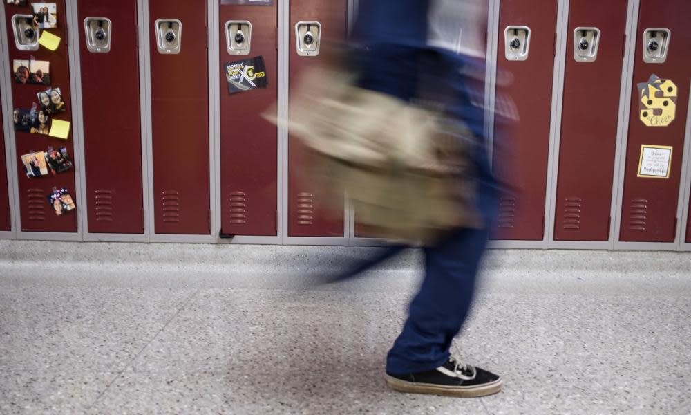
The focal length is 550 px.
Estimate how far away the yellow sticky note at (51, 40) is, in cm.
331.4
